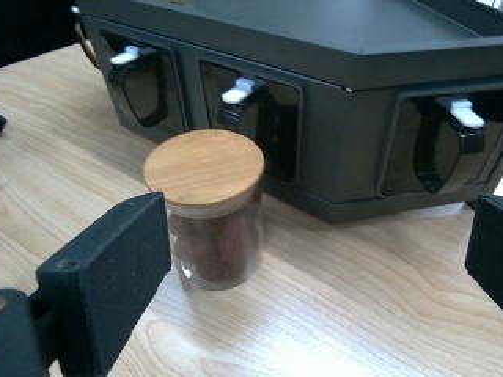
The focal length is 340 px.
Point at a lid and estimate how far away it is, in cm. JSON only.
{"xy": [205, 167], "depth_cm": 16.8}
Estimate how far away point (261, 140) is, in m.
0.22
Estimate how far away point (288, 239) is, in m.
0.23
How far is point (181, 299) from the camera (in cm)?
19.4
